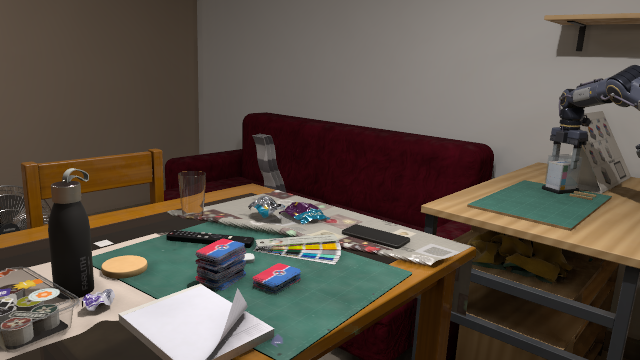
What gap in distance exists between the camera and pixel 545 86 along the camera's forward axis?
7.434 ft

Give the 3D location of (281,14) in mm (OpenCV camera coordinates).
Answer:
(-259, -1114, 3295)

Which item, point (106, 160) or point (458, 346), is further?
point (458, 346)

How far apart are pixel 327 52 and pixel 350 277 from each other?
2.256 metres

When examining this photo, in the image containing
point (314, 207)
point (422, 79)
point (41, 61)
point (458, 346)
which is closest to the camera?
point (314, 207)

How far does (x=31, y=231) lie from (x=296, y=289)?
75.3cm

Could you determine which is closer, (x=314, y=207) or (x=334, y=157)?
(x=314, y=207)

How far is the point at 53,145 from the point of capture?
10.727 feet

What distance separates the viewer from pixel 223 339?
78.6cm

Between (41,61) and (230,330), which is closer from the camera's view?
(230,330)

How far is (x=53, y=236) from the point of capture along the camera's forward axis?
0.896m

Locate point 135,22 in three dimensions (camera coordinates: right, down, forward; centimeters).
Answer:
(-133.2, -113.7, 353.4)

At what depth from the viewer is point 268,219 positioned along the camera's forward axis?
56.79 inches

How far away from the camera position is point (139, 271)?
1034 mm

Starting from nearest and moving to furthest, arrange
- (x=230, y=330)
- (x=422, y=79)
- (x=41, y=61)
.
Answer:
1. (x=230, y=330)
2. (x=422, y=79)
3. (x=41, y=61)

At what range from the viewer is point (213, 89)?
3.904 metres

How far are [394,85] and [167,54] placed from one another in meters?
1.921

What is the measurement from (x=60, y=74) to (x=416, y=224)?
2491 millimetres

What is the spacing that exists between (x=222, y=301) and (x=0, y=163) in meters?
2.836

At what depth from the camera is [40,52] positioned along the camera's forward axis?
10.194 ft

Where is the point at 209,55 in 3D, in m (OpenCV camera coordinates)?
(-0.874, -0.985, 3.873)

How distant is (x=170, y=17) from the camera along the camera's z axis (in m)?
3.732

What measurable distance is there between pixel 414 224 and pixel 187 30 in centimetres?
247.6
